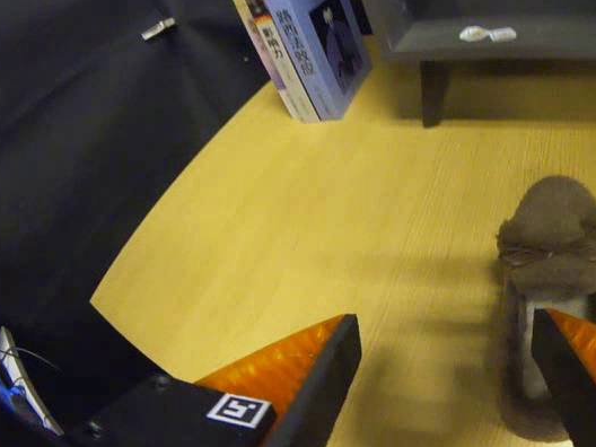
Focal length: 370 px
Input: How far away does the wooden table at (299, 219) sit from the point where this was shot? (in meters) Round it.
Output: 0.43 m.
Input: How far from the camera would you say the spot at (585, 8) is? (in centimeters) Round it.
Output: 24 cm.
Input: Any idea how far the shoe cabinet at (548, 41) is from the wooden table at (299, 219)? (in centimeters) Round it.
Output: 33 cm.
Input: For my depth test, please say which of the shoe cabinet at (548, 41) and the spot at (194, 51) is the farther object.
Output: The spot at (194, 51).
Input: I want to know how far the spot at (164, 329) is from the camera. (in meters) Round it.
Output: 0.44 m.
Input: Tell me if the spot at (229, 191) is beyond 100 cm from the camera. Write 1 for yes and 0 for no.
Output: 0
